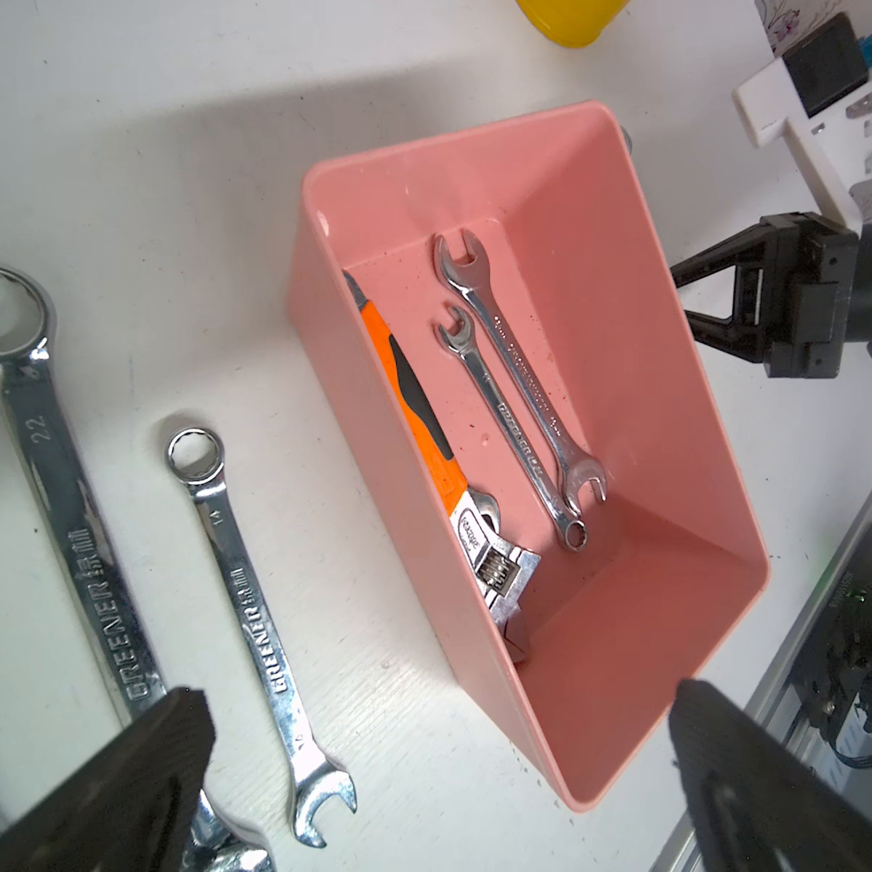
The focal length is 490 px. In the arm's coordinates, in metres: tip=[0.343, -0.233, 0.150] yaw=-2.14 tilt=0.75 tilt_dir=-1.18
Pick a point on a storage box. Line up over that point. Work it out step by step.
Storage box: pixel (634, 607)
Spot straight below the gripper: (299, 589)
Offset right in the picture: about 0.171 m
Offset up in the picture: about -0.018 m
Picture right, in the arm's axes = (cos(yaw), sin(yaw)) = (cos(-2.14), sin(-2.14)) = (-0.539, -0.842)
Picture up, in the arm's axes = (-sin(yaw), cos(yaw)) = (0.842, -0.539)
Move = offset right * picture right + offset up * picture up = 0.171 * (-0.539, -0.842) + (-0.018) * (0.842, -0.539) = (-0.107, -0.134) m
Target = tip + move = (0.343, -0.233) + (-0.107, -0.134) = (0.236, -0.367) m
Distance to move = sqrt((-0.107)^2 + (-0.134)^2) = 0.171 m
Lined up to begin with (within 0.02 m)? 0.171 >= 0.02, so no
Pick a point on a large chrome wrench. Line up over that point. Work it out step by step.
Large chrome wrench: pixel (14, 370)
Spot straight below the gripper: (299, 589)
Offset right in the picture: about -0.103 m
Offset up in the picture: about 0.080 m
Picture right, in the arm's axes = (cos(yaw), sin(yaw)) = (cos(-2.14), sin(-2.14)) = (-0.539, -0.842)
Picture up, in the arm's axes = (-sin(yaw), cos(yaw)) = (0.842, -0.539)
Move = offset right * picture right + offset up * picture up = -0.103 * (-0.539, -0.842) + 0.080 * (0.842, -0.539) = (0.123, 0.044) m
Target = tip + move = (0.343, -0.233) + (0.123, 0.044) = (0.466, -0.189) m
Distance to move = sqrt(0.123^2 + 0.044^2) = 0.131 m
Lined up to begin with (within 0.02 m)? 0.131 >= 0.02, so no
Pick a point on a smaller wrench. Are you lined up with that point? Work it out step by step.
Smaller wrench: pixel (460, 340)
Spot straight below the gripper: (299, 589)
Offset right in the picture: about 0.081 m
Offset up in the picture: about 0.117 m
Picture right, in the arm's axes = (cos(yaw), sin(yaw)) = (cos(-2.14), sin(-2.14)) = (-0.539, -0.842)
Picture up, in the arm's axes = (-sin(yaw), cos(yaw)) = (0.842, -0.539)
Move = offset right * picture right + offset up * picture up = 0.081 * (-0.539, -0.842) + 0.117 * (0.842, -0.539) = (0.055, -0.131) m
Target = tip + move = (0.343, -0.233) + (0.055, -0.131) = (0.398, -0.364) m
Distance to move = sqrt(0.055^2 + (-0.131)^2) = 0.142 m
Lined up (within 0.02 m)? 0.142 >= 0.02, so no
